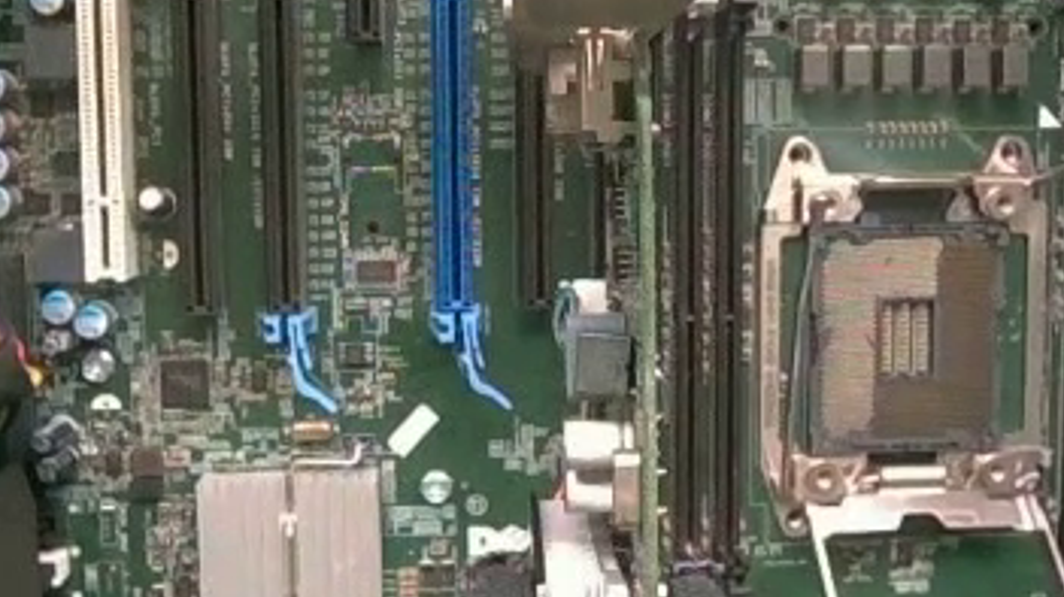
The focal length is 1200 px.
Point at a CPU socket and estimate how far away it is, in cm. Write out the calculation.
Location: (901, 283)
Edge pixels: (903, 177), (903, 522)
Apparent size = 522 - 177 = 345 px
Physical size ~ 8.7 cm
Distance from the camera = focal length * physical size / apparent size = 1200 * 8.7 / 345 = 30.3 cm
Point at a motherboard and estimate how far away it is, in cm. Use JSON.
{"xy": [322, 231], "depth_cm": 29.4}
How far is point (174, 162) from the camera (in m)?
0.287
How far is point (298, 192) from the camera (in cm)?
29.2
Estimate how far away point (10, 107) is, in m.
0.283
